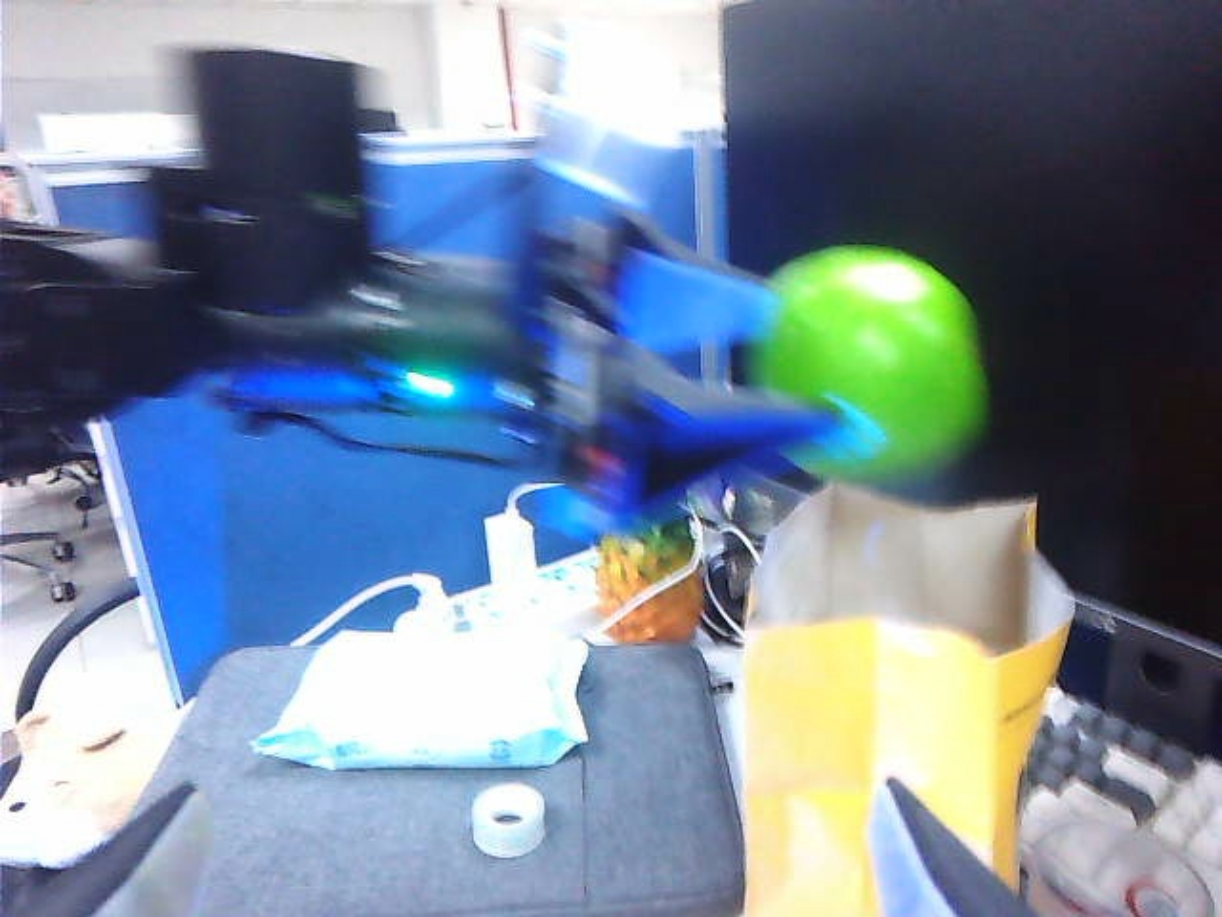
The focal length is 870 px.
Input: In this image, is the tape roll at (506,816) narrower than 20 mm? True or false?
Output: false
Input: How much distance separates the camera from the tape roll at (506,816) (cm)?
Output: 57.5 cm
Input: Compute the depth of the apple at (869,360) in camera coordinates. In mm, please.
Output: 291 mm
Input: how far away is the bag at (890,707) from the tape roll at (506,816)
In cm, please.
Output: 35.9 cm
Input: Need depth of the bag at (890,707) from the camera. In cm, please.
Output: 29.6 cm
